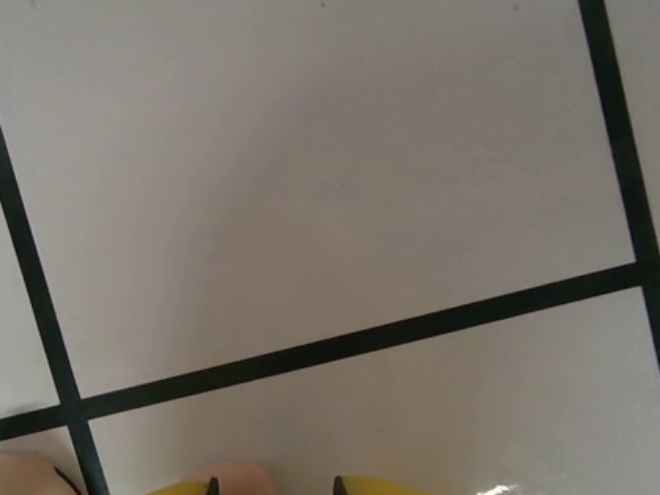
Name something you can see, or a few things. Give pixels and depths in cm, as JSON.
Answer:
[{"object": "white tiled floor", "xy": [311, 134], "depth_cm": 10.4}]

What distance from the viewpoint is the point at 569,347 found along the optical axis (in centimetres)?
10.6

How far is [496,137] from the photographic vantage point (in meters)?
0.104

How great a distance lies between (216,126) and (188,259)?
0.023 metres

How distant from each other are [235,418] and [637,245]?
0.072 metres

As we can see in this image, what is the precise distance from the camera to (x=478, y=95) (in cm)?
10.4

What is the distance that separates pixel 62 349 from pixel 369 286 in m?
0.055

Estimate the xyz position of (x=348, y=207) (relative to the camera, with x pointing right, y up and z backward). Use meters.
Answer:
(0.003, 0.007, -0.104)

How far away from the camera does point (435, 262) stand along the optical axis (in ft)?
0.344

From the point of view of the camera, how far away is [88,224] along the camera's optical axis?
104 millimetres

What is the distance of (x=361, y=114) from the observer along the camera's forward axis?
0.104 metres

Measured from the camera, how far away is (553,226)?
0.344ft

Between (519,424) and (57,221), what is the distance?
8.6 centimetres

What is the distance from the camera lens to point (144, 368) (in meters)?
0.105

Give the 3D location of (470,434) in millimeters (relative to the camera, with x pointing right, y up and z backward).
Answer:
(23, -32, -106)
